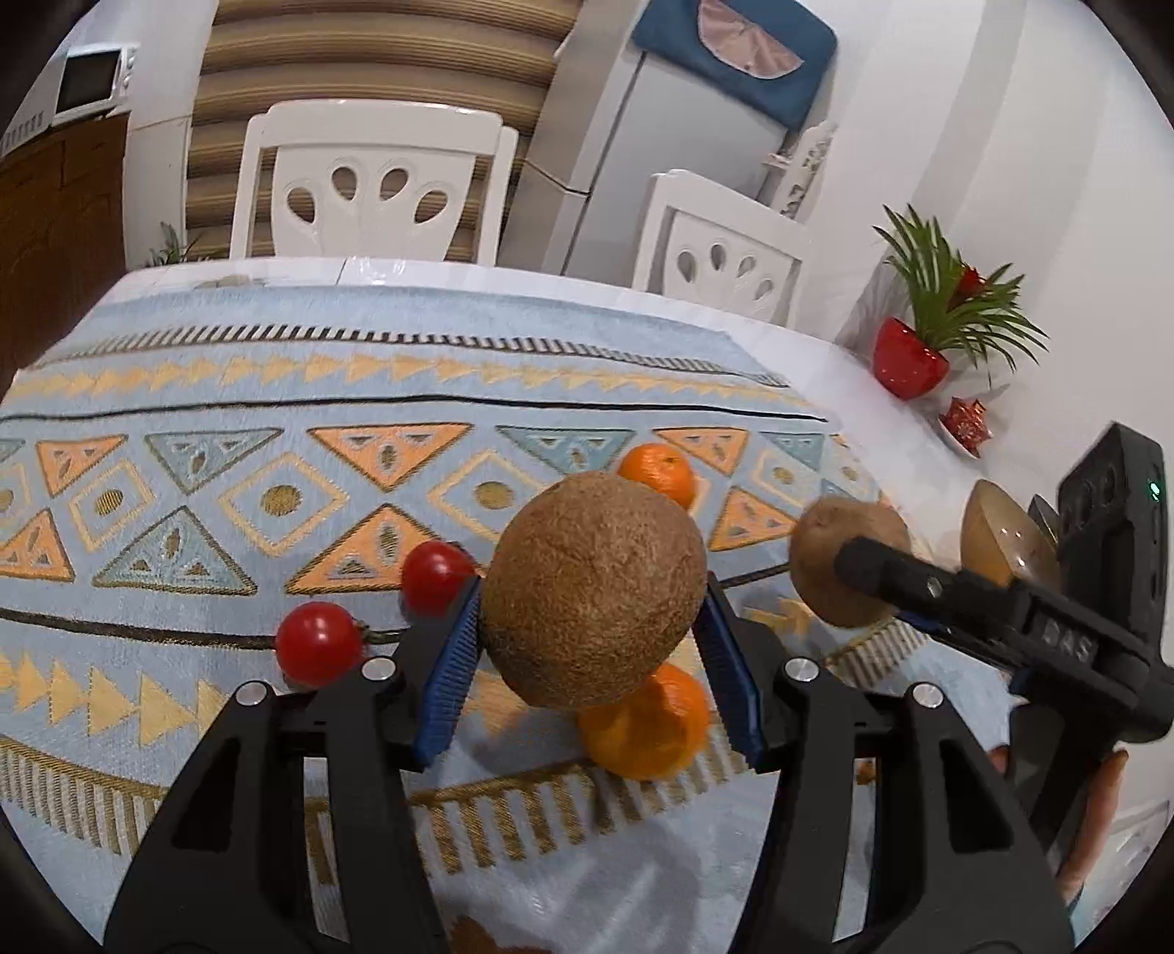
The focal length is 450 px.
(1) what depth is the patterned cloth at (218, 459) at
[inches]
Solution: 6.3 in
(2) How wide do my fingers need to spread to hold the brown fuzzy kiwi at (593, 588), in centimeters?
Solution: 4.7 cm
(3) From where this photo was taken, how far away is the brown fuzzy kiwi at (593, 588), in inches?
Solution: 3.5 in
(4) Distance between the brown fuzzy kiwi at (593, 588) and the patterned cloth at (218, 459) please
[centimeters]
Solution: 19.1 cm
